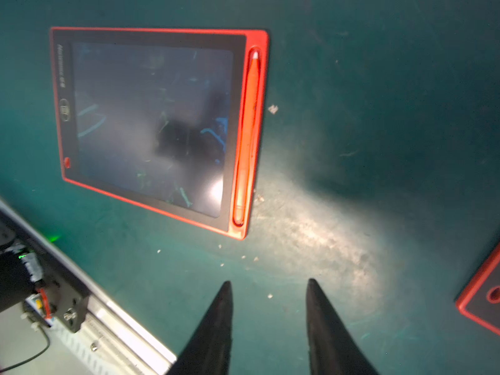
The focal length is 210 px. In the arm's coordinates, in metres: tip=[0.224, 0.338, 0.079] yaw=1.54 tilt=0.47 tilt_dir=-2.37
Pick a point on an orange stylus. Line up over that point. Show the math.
Orange stylus: pixel (247, 137)
Spot straight below the gripper: (302, 237)
Error right in the image ≈ -0.042 m
Error up in the image ≈ 0.069 m
Image right, in the arm's axes = (cos(yaw), sin(yaw)) = (cos(1.54), sin(1.54)) = (0.031, 1.000)
Image up, in the arm's axes = (-sin(yaw), cos(yaw)) = (-1.000, 0.031)
Move = error right · image right + error up · image up = -0.042 · (0.031, 1.000) + 0.069 · (-1.000, 0.031) = (-0.070, -0.040) m
Target = tip + move = (0.224, 0.338) + (-0.070, -0.040) = (0.154, 0.298) m
Length of the move = √((-0.070)² + (-0.040)²) = 0.081 m
Lined up before the move (within 0.02 m)? 0.081 ≥ 0.02, so no
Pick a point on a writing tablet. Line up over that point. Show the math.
Writing tablet: pixel (153, 97)
Spot straight below the gripper: (302, 237)
Error right in the image ≈ -0.130 m
Error up in the image ≈ 0.100 m
Image right, in the arm's axes = (cos(yaw), sin(yaw)) = (cos(1.54), sin(1.54)) = (0.031, 1.000)
Image up, in the arm's axes = (-sin(yaw), cos(yaw)) = (-1.000, 0.031)
Move = error right · image right + error up · image up = -0.130 · (0.031, 1.000) + 0.100 · (-1.000, 0.031) = (-0.104, -0.127) m
Target = tip + move = (0.224, 0.338) + (-0.104, -0.127) = (0.120, 0.211) m
Length of the move = √((-0.104)² + (-0.127)²) = 0.164 m
Lined up before the move (within 0.02 m)? 0.164 ≥ 0.02, so no
